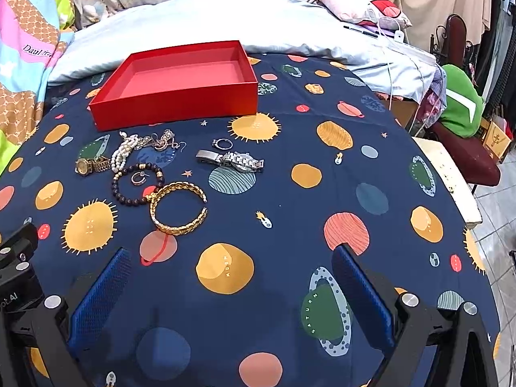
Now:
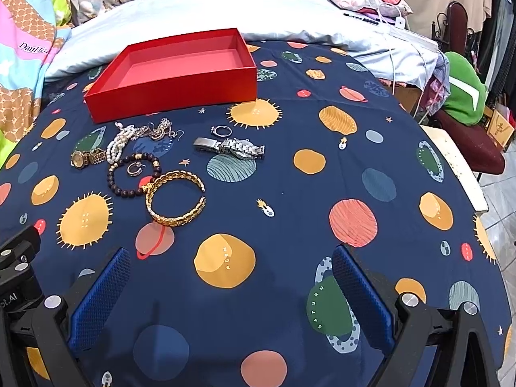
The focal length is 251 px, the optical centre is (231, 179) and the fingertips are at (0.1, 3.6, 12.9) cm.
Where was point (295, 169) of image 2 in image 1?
[292, 183]
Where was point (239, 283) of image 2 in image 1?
[238, 289]
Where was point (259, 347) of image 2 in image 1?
[256, 349]
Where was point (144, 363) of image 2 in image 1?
[145, 363]
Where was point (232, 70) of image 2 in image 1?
[234, 85]
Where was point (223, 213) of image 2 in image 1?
[224, 223]
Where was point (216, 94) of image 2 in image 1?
[218, 107]
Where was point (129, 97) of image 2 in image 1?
[133, 107]
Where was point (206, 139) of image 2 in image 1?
[207, 151]
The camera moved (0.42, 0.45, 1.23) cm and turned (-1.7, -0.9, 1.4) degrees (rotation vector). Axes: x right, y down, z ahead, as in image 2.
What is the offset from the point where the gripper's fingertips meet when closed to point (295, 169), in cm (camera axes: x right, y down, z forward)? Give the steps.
Same point in image 1: (292, 183)
Lens distortion: small
Without the rotation = (292, 183) rotated by (1.7, 0.9, -1.4) degrees = (296, 174)
Parallax in y = 174 - 169 = 5 px, too small to triangulate
Estimated depth: about 24.5 cm
Right of the camera: about 6.4 cm
Down from the camera: about -1.0 cm
From the fingertips = (right, down, depth) - fingertips = (6.4, -1.0, 24.5) - (0.1, 3.6, 12.9) = (6.3, -4.6, 11.6) cm
Between the fingers? no
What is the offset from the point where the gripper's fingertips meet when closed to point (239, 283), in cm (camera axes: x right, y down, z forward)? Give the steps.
Same point in image 1: (238, 289)
Lens distortion: small
Without the rotation = (238, 289) rotated by (1.7, 0.9, -1.4) degrees = (244, 280)
Parallax in x = 244 - 239 = 5 px, too small to triangulate
Estimated depth: about 17.3 cm
Right of the camera: about 0.6 cm
Down from the camera: about 7.6 cm
From the fingertips = (right, down, depth) - fingertips = (0.6, 7.6, 17.3) - (0.1, 3.6, 12.9) = (0.5, 4.0, 4.4) cm
Between the fingers? no
